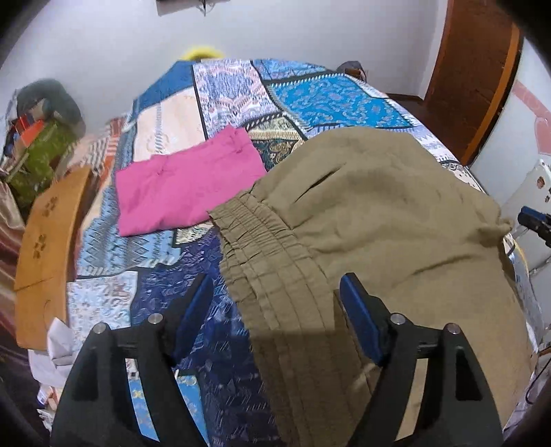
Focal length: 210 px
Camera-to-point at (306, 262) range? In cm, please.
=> 15.2
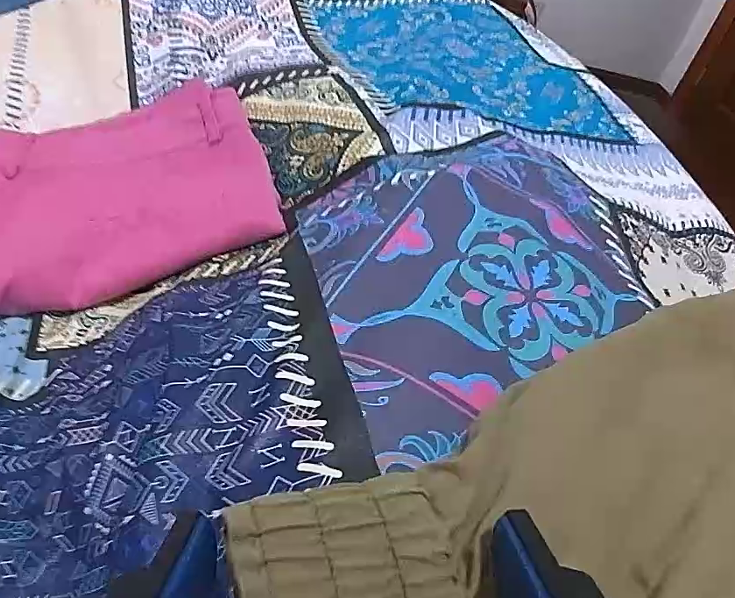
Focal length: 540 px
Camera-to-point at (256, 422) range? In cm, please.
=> 18.1
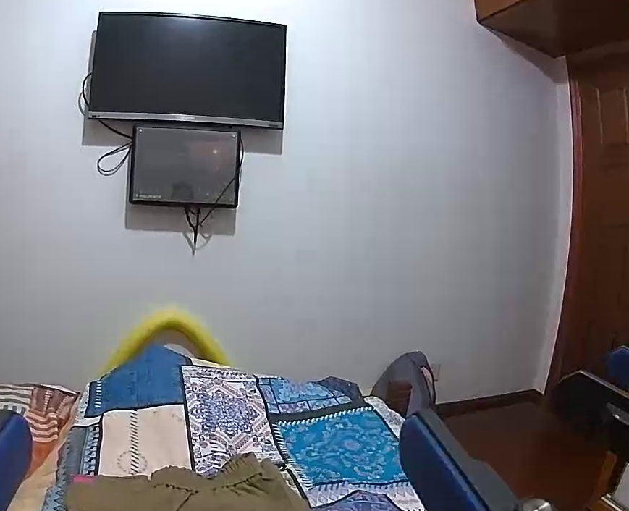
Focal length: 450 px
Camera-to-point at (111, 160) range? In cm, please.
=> 151.3
